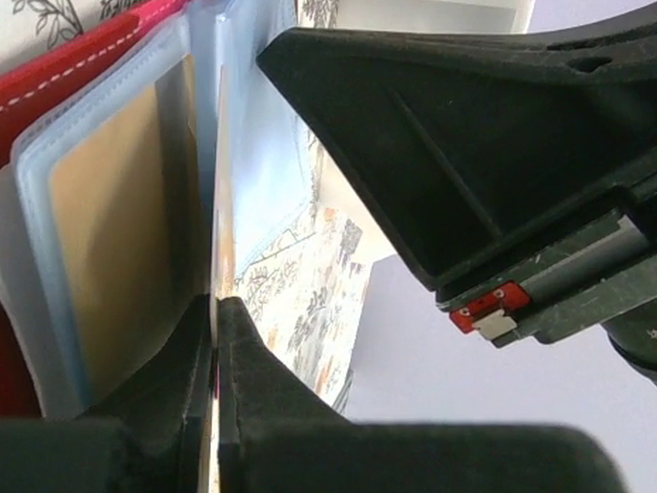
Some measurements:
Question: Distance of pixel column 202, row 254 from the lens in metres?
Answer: 0.156 m

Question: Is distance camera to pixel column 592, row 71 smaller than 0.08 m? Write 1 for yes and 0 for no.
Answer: 0

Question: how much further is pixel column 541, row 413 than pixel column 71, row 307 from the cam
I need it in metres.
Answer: 0.689 m

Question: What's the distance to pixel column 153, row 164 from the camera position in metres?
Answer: 0.121 m

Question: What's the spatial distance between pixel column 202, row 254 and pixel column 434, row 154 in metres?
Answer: 0.065 m

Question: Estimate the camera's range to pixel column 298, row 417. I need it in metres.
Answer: 0.078 m

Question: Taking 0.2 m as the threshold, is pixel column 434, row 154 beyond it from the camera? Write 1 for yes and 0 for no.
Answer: 0

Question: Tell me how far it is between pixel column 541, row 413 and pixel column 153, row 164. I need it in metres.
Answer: 0.760 m

